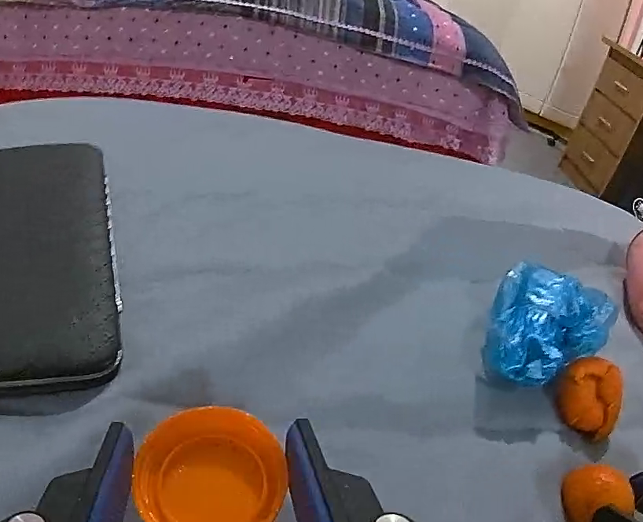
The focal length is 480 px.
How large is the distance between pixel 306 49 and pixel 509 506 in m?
1.020

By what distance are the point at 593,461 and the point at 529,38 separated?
9.123ft

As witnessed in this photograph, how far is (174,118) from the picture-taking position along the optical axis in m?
0.318

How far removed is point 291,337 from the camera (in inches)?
7.98

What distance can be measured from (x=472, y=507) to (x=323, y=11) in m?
1.045

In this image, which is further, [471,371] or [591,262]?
[591,262]

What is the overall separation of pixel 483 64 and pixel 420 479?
1.130 meters

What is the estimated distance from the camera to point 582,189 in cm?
213.6

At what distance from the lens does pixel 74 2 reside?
0.849 meters

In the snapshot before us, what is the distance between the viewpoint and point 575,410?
0.217 metres

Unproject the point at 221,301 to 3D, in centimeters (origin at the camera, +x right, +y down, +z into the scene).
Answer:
(-4.3, 1.7, 20.5)

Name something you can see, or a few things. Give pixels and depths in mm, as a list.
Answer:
- bed [129, 12]: 896 mm
- black zip case [23, 272]: 172 mm
- orange plastic cap [207, 496]: 105 mm
- grey-blue tablecloth [286, 256]: 241 mm

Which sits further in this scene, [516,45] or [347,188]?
[516,45]

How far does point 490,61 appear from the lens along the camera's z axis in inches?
43.12

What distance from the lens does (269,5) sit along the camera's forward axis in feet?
3.140

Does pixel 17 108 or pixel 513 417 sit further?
pixel 17 108

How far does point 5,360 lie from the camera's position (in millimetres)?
142

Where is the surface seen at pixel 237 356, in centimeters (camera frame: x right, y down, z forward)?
(-3.2, 3.7, 18.5)
